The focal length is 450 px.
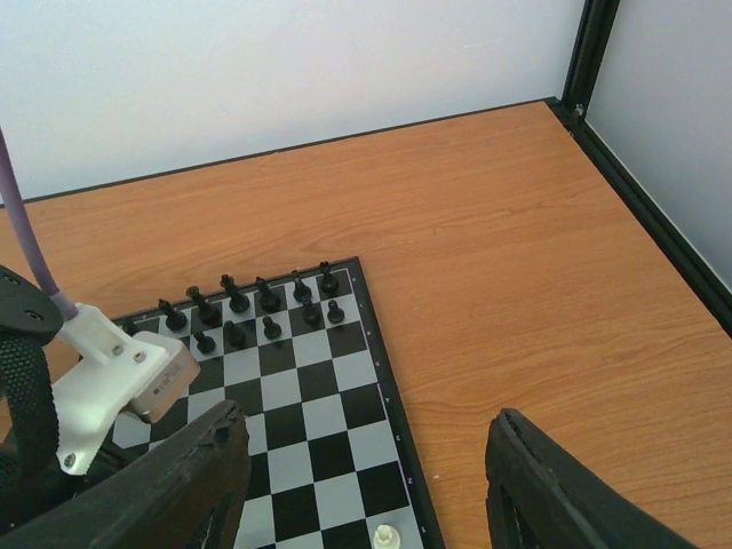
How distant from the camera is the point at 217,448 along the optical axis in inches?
3.04

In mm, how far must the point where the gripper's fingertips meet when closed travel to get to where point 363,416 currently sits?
267

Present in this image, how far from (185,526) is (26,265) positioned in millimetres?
599

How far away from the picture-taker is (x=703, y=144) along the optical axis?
45.1 cm

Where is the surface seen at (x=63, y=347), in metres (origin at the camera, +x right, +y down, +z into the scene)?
(-0.306, 0.076, 0.448)

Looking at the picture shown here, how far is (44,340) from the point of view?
16.3 cm

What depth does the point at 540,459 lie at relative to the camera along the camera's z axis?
6.8 centimetres

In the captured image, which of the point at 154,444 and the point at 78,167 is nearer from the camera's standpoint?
the point at 154,444

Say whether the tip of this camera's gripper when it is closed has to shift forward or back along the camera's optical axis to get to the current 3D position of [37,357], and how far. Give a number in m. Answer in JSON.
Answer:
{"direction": "forward", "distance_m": 0.065}

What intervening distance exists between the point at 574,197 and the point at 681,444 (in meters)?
0.271

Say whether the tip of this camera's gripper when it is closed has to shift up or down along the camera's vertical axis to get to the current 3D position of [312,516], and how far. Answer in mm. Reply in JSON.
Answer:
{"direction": "down", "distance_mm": 137}

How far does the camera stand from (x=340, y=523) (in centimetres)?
30.4

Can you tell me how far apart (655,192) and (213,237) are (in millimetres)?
532

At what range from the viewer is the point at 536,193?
1.662 feet

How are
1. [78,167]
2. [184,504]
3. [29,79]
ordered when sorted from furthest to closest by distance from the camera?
[78,167], [29,79], [184,504]

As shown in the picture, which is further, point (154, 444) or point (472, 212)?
point (472, 212)

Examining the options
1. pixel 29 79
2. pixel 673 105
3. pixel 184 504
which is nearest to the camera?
pixel 184 504

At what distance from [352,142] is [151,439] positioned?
16.99 inches

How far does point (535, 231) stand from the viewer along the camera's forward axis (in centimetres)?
47.1

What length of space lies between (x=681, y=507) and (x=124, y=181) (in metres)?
0.712

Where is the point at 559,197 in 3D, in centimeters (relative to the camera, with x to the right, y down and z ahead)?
(21.8, -8.4, 50.0)

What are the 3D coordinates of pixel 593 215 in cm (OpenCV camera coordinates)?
(24.3, -6.1, 47.6)

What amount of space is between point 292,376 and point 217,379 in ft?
0.217

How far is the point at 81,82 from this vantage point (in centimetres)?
53.7

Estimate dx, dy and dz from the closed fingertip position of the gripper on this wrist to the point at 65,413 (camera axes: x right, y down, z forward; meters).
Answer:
(-0.144, 0.034, 0.115)

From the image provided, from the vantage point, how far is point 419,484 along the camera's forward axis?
0.315m
